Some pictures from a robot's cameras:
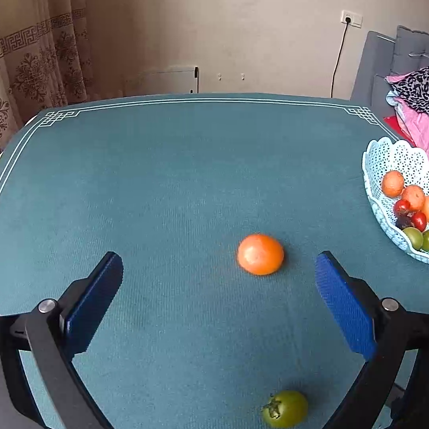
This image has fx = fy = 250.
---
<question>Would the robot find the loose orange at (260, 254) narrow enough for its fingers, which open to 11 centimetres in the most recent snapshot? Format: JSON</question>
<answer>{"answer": true}</answer>
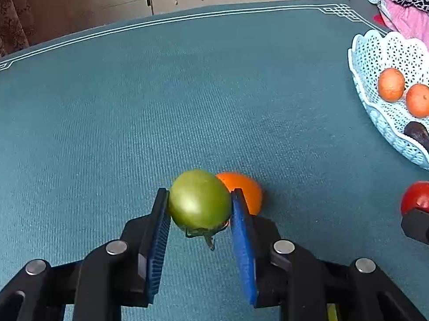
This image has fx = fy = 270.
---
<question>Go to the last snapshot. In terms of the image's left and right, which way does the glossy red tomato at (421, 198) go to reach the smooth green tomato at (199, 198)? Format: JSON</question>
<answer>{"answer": "left"}</answer>
